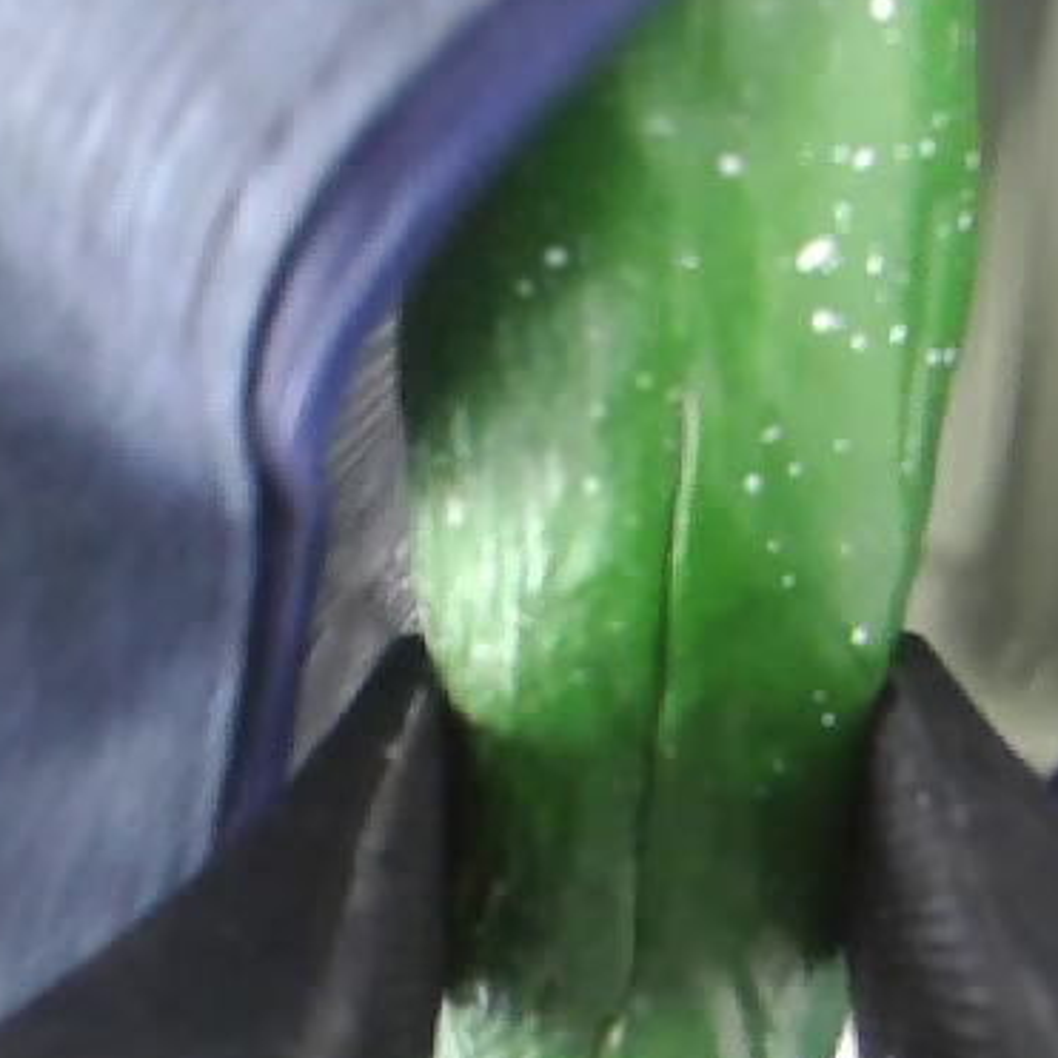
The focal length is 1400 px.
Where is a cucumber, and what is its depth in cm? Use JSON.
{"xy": [680, 335], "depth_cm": 8.8}
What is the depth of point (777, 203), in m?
0.087
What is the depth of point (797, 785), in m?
0.099
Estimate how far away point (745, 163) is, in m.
0.086
